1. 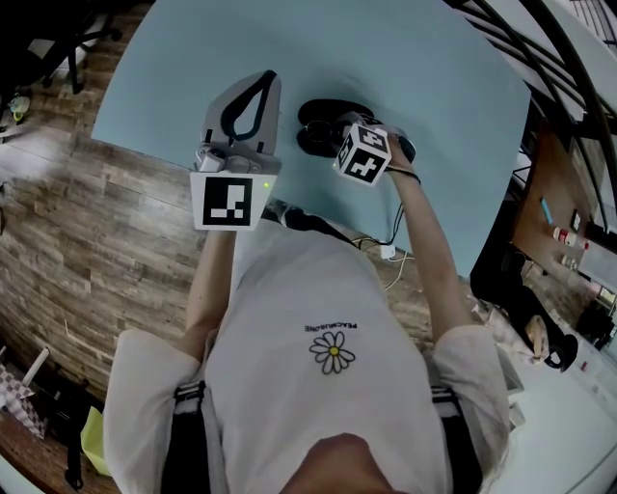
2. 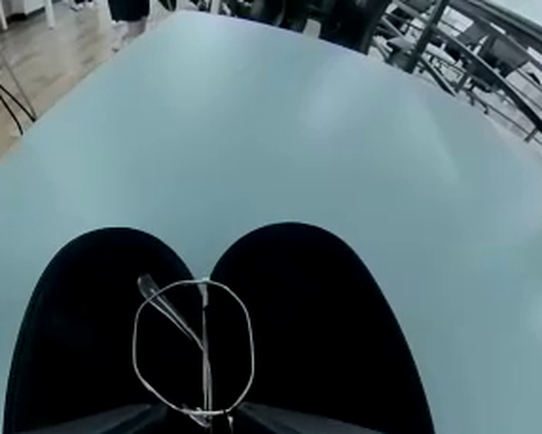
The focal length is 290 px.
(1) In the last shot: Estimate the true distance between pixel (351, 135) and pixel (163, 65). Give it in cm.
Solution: 20.2 cm
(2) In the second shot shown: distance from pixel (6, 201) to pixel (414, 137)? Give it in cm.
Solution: Best guess: 37.2 cm.
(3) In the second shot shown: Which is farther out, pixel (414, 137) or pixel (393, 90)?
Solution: Pixel (393, 90) is deeper.
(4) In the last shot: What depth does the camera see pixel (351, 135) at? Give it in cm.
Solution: Around 27.1 cm.
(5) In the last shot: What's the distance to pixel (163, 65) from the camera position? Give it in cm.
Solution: Roughly 27.9 cm.
